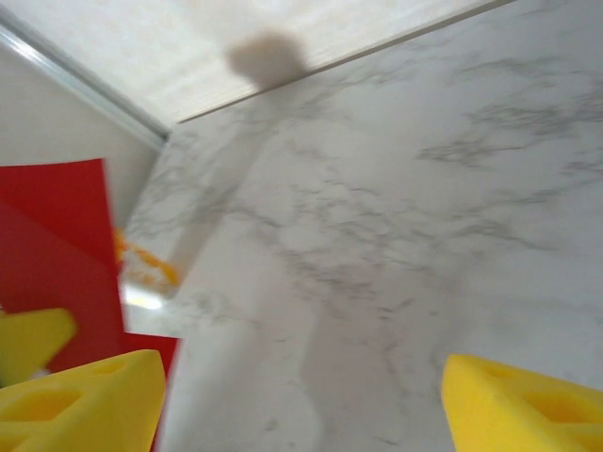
Input: Estimate depth: pixel (321, 247). No need to be exact.
Output: ~37 cm
Input: Give me the range from the camera to the red paper at (57, 227). No need to be exact.
Output: ~18 cm
Input: does the camera sit more than 100 cm from pixel (192, 382)
(yes/no)
Output: no
Input: Which is nearer to the camera, would you say: pixel (170, 146) or pixel (580, 86)?
Output: pixel (580, 86)
